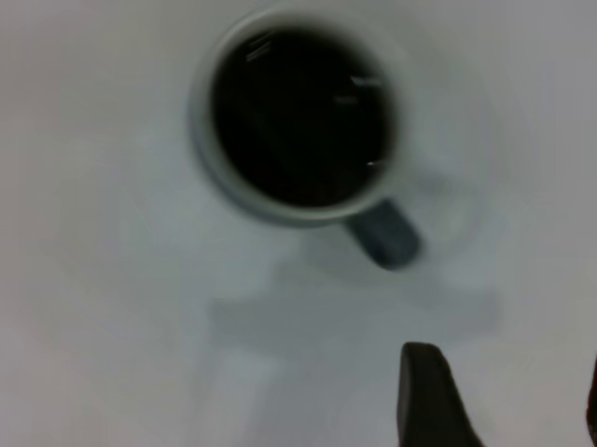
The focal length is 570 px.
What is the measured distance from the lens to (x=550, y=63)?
342 mm

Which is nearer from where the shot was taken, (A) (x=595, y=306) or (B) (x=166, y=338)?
(B) (x=166, y=338)

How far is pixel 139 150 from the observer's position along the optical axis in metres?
0.302

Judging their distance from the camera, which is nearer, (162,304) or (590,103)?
(162,304)

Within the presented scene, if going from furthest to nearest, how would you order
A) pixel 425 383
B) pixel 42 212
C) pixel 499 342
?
pixel 499 342 → pixel 42 212 → pixel 425 383

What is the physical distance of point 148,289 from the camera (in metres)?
0.303

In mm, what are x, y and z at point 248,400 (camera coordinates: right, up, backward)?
(-25, -95, -313)

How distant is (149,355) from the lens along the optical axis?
304 millimetres

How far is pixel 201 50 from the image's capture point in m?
0.308

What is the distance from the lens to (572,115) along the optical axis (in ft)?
1.128

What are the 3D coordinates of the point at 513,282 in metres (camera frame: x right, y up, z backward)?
(0.130, -0.032, -0.337)

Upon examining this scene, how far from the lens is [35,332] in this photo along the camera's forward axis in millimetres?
294

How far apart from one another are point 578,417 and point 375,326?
0.460 ft

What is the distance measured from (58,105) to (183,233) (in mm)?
91

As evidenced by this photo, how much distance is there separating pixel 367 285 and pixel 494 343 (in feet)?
0.277

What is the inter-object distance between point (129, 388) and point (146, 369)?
0.044 ft

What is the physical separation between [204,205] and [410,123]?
127mm

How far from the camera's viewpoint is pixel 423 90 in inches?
12.94

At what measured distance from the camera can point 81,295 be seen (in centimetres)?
29.8

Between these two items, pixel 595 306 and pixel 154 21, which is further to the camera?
pixel 595 306

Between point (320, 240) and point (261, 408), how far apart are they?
0.322 ft

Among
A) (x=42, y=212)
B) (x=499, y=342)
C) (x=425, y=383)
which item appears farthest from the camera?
(x=499, y=342)

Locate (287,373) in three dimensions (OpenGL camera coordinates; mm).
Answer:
(-3, -81, -316)
